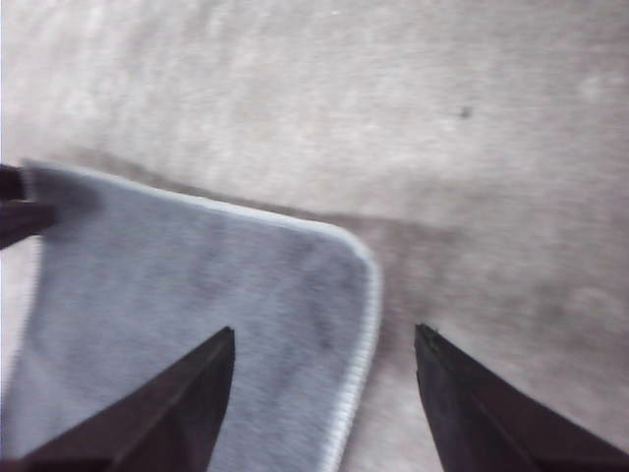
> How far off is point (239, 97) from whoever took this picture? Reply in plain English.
Along the camera's viewing axis, point (239, 97) is 8.7 inches out.
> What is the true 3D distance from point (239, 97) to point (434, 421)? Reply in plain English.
A string stretched from point (239, 97) to point (434, 421) would measure 6.9 inches.
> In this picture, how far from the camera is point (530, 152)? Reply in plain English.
Relative to the camera, point (530, 152) sits at a depth of 5.6 inches.
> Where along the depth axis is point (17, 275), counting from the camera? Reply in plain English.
In camera coordinates, point (17, 275) has a depth of 12.7 inches.
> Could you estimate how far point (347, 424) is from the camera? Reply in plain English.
Point (347, 424) sits 6.3 inches from the camera.
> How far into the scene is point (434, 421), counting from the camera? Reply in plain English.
The estimated depth of point (434, 421) from the camera is 4.2 inches.
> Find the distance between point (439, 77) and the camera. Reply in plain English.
In this image, the depth of point (439, 77) is roughly 6.4 inches.
